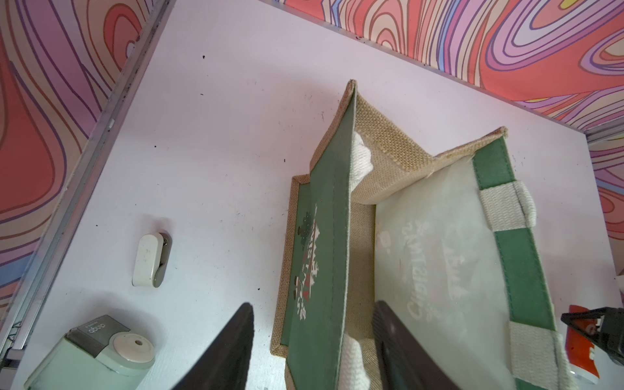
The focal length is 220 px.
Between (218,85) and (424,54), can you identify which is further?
(424,54)

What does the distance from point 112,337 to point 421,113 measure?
623mm

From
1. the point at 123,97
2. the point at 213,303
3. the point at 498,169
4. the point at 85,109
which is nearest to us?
the point at 498,169

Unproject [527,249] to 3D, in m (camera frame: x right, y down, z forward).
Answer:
(0.184, 0.046, 0.186)

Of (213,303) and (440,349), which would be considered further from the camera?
(213,303)

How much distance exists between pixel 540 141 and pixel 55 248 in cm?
100.9

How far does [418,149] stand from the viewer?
0.665ft

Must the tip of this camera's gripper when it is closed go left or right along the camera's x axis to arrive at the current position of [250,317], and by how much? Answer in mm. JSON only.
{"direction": "left", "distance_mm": 25}

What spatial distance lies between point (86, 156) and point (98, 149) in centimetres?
2.2

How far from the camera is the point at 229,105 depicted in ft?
1.26

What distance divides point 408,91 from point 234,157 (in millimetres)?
412

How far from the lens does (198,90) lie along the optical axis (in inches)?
14.75

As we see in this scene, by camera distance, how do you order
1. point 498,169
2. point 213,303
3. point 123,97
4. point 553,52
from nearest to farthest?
point 498,169 → point 213,303 → point 123,97 → point 553,52

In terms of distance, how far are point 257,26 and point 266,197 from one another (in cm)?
32.9

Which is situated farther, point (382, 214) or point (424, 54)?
point (424, 54)

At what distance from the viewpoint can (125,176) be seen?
317 millimetres

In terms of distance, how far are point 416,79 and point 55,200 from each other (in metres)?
0.70

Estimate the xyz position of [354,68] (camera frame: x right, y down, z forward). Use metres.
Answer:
(0.091, -0.253, 0.476)

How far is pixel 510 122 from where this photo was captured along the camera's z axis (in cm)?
56.7

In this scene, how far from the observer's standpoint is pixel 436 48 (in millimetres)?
525

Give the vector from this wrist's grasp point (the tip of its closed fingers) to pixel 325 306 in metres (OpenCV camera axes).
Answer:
(0.009, 0.025, 0.060)

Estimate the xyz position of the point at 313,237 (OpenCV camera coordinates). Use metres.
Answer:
(0.001, 0.042, 0.218)

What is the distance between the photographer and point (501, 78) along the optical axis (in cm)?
56.3

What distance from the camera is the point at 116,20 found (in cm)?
35.7

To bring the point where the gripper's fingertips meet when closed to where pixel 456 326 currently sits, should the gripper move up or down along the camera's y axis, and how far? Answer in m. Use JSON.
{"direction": "down", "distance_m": 0.078}

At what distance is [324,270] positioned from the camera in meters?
0.17

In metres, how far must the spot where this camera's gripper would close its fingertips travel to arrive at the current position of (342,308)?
0.04
